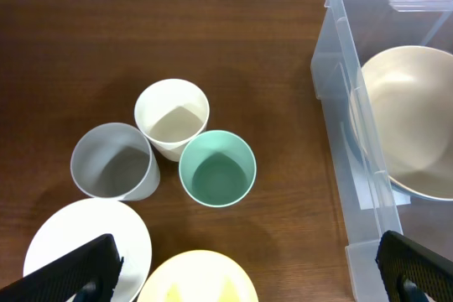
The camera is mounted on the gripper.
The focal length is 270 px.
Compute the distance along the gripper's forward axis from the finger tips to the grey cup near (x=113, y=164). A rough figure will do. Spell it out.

two hundred twelve millimetres

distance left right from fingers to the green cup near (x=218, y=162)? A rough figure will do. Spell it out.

left: forty-one millimetres

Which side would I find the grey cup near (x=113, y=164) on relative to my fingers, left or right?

left

